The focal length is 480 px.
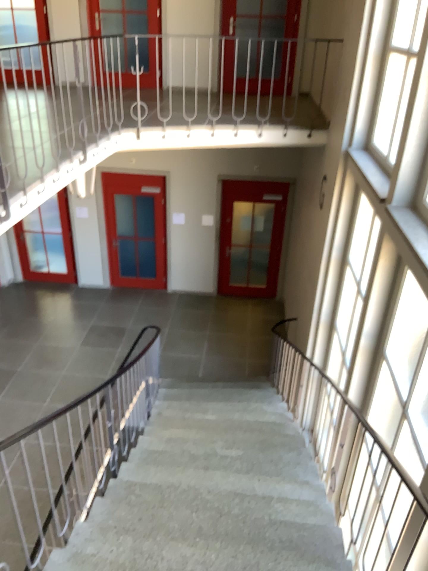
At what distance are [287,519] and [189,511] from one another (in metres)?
0.64

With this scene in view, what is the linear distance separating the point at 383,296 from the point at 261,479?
5.49 feet

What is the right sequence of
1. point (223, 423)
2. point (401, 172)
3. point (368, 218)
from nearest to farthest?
point (401, 172) < point (368, 218) < point (223, 423)

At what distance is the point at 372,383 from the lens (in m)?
3.77

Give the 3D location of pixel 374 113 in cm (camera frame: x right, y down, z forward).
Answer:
(143, -146, 424)

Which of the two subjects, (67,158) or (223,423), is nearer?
(67,158)

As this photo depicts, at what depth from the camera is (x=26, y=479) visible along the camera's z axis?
7.22ft

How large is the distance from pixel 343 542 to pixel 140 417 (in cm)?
240

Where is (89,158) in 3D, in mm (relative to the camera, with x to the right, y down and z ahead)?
(-1143, -1115, 4418)

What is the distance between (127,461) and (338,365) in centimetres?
217

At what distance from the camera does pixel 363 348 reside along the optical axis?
12.8 ft

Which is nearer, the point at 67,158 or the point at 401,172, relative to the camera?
the point at 401,172

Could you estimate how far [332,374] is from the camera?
183 inches

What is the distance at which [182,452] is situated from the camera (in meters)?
4.11

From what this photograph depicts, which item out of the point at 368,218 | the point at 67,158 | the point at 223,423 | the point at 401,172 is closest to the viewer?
the point at 401,172

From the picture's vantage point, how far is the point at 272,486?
3.56 meters

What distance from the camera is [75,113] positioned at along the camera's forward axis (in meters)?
4.18

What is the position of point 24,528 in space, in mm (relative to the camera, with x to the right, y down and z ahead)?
(-858, 1134, 2180)

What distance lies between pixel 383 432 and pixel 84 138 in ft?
11.4

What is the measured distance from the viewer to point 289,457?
420cm

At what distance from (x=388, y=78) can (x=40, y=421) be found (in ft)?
11.7

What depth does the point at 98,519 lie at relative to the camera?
289 cm

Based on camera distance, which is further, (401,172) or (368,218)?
(368,218)
